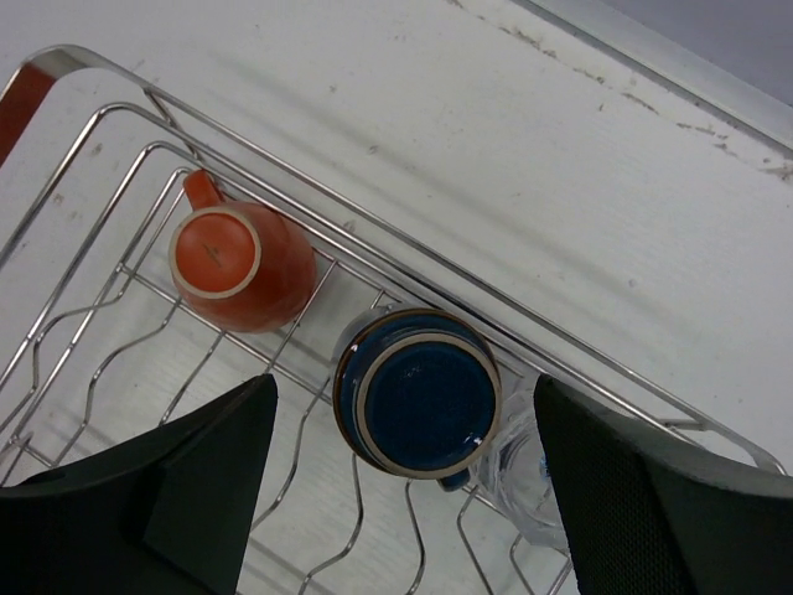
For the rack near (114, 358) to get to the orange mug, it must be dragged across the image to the right.
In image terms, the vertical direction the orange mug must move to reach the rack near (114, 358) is down.
